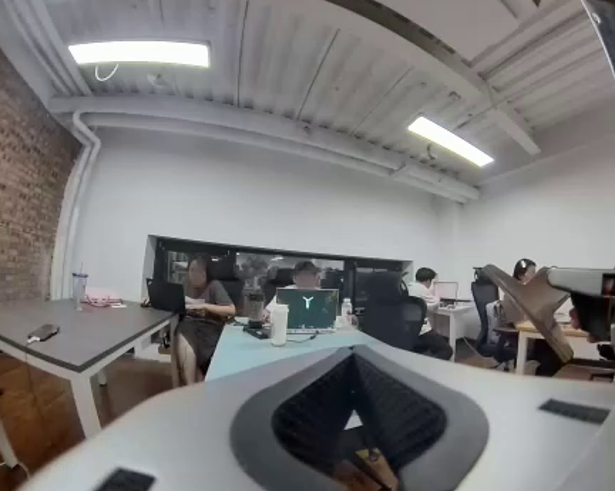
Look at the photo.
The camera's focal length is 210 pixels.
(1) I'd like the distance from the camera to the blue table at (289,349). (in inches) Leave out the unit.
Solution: 34.6
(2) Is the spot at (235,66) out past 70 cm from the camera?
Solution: Yep
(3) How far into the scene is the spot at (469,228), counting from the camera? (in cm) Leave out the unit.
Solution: 270.5
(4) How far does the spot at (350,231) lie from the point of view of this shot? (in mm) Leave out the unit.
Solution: 2717
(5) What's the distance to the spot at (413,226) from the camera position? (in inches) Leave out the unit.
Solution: 118.0
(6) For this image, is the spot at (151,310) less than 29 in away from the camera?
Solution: Nope
